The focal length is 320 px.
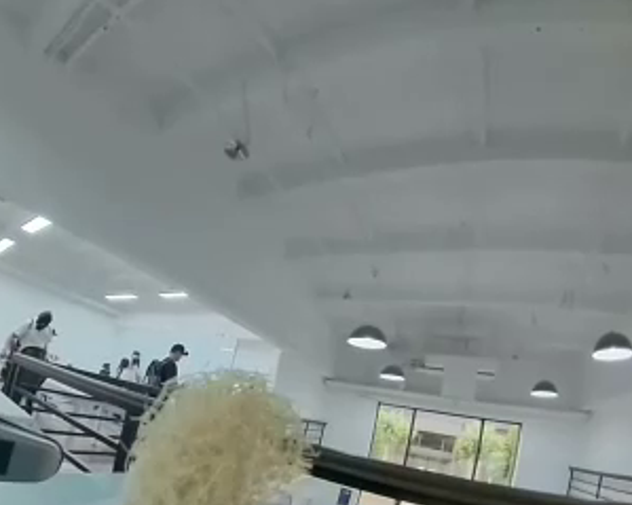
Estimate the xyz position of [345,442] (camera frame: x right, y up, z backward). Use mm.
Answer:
(957, -4265, -6891)

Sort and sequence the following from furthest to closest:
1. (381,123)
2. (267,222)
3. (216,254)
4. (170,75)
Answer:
(267,222), (216,254), (381,123), (170,75)

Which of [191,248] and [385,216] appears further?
[385,216]

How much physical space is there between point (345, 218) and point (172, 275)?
2524mm

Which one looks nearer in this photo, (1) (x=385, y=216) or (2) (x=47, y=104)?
(2) (x=47, y=104)

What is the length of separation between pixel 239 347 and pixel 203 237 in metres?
2.84

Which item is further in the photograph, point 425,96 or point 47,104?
point 425,96

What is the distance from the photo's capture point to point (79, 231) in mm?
2451

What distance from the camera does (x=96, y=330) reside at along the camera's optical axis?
202.27 inches

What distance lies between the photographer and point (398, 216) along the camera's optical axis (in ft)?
15.28

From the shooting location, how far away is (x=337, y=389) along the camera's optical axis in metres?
7.47

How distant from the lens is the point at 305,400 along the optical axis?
6839 mm

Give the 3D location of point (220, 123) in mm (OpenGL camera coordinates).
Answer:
(-912, 1404, -3363)

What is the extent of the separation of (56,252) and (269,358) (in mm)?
4700

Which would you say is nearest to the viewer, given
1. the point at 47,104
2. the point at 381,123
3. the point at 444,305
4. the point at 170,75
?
the point at 47,104

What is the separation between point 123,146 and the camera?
2.86 metres

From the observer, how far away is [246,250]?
4677mm

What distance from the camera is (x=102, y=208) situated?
267.4 centimetres

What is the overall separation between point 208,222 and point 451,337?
536.4 centimetres

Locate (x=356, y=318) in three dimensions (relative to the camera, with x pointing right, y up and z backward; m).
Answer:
(0.887, -1.361, -7.110)

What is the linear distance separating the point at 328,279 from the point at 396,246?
1586mm

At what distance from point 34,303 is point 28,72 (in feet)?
15.82

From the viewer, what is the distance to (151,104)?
10.058 ft
